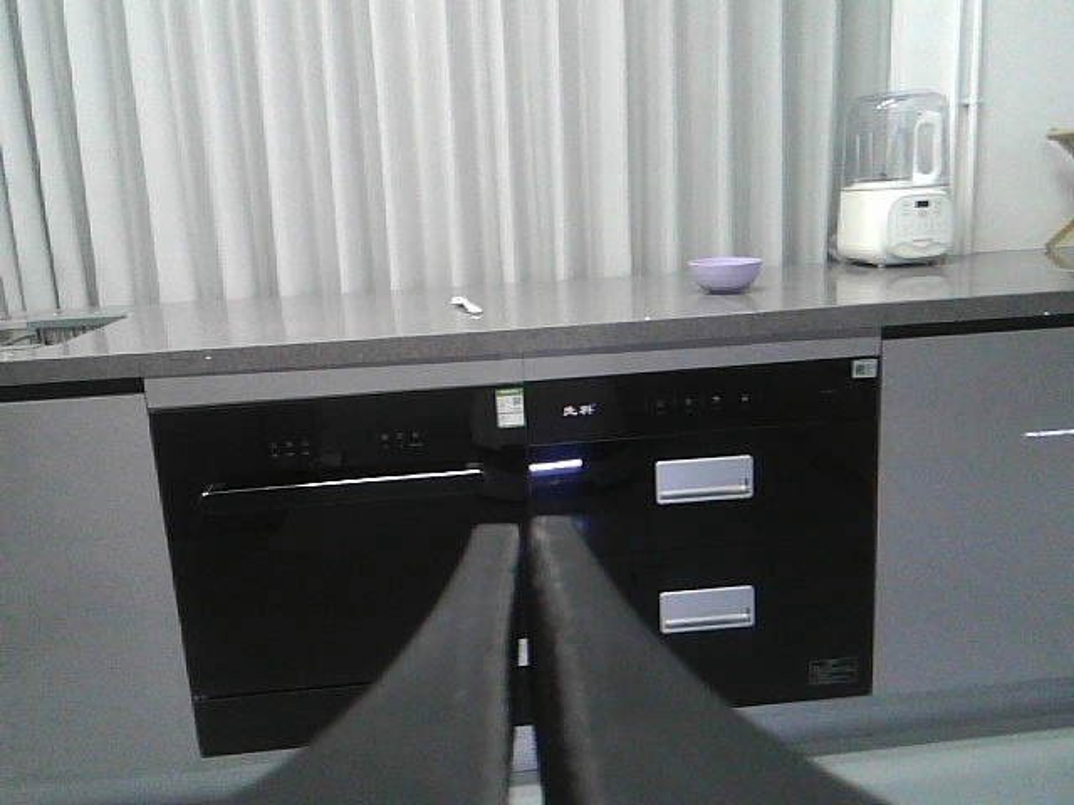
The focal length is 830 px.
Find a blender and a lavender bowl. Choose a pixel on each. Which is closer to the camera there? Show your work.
Blender: at (893, 176), depth ≈ 181.4 cm
Lavender bowl: at (725, 274), depth ≈ 149.9 cm
Compare the depths: 149.9 < 181.4
Closer to the camera: lavender bowl
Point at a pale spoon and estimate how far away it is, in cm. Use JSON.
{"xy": [467, 302], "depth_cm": 154.1}
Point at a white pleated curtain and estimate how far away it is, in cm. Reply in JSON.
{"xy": [422, 136], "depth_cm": 186.4}
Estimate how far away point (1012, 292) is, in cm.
135.2
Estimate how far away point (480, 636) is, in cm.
8.5
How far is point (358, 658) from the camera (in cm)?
140.0
